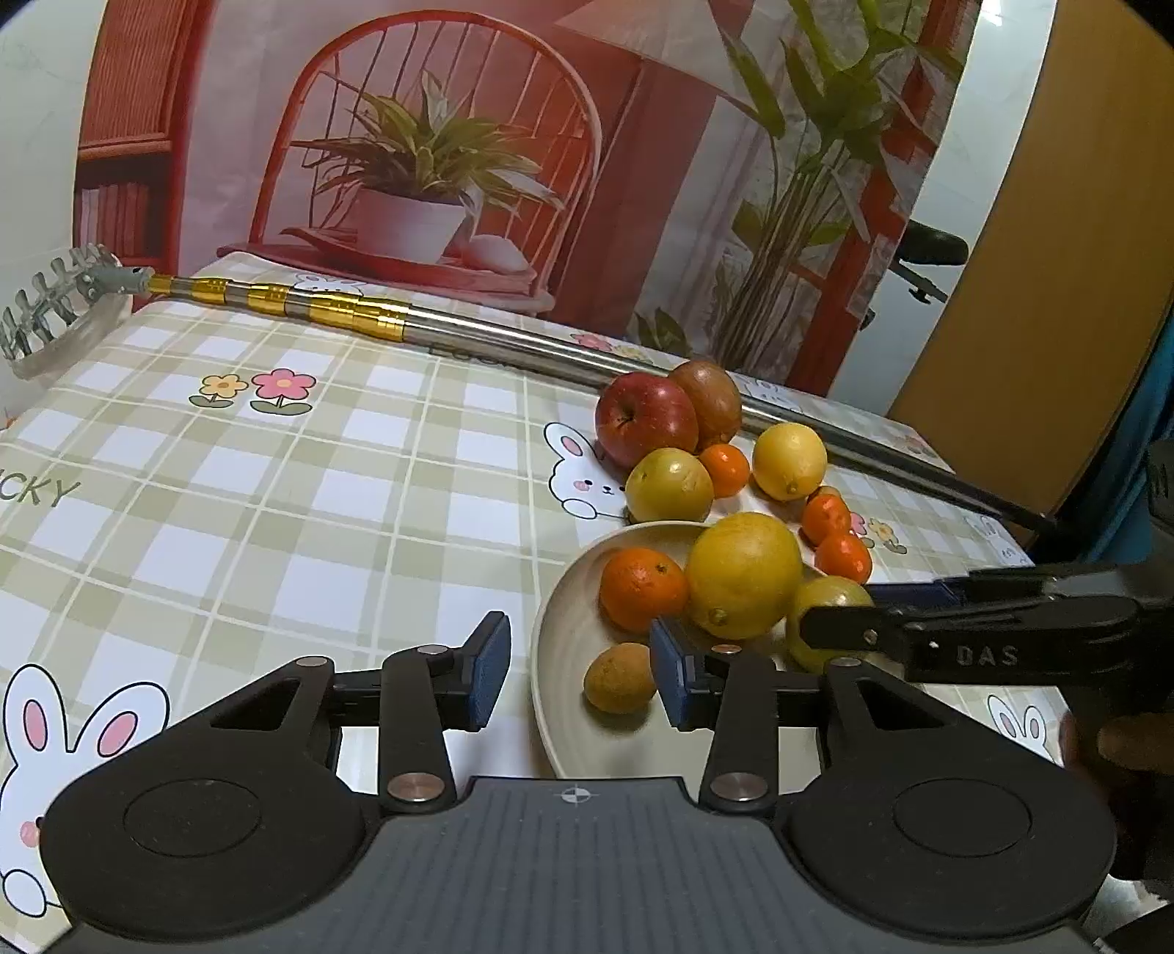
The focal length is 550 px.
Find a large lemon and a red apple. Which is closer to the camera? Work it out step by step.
Large lemon: at (743, 571), depth ≈ 21.8 cm
Red apple: at (646, 412), depth ≈ 31.1 cm
Comparison: 21.8 < 31.1
Closer: large lemon
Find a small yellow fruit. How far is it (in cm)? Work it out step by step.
Position in the image: (670, 485)
Opposite edges: (625, 485), (711, 483)
Size in the image = √((711 - 625)² + (485 - 483)²) = 86 px
Actual size ≈ 4.6 cm
Distance from the camera = focal length · actual size / size in the image = 550 · 4.6 / 86 = 29.4 cm
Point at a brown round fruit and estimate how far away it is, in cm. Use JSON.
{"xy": [711, 389], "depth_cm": 35.5}
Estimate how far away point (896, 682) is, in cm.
8.3
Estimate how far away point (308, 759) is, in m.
0.061
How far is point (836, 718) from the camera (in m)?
0.076
